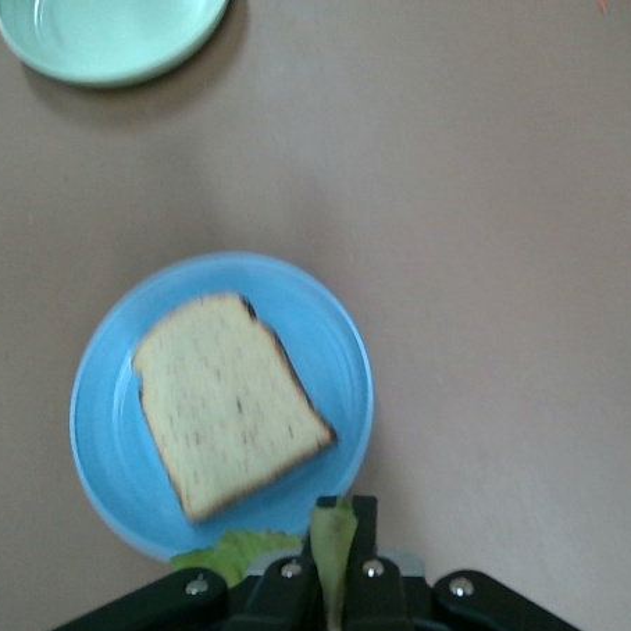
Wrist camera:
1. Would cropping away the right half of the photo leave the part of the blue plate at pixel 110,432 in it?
yes
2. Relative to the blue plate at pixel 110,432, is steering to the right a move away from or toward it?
away from
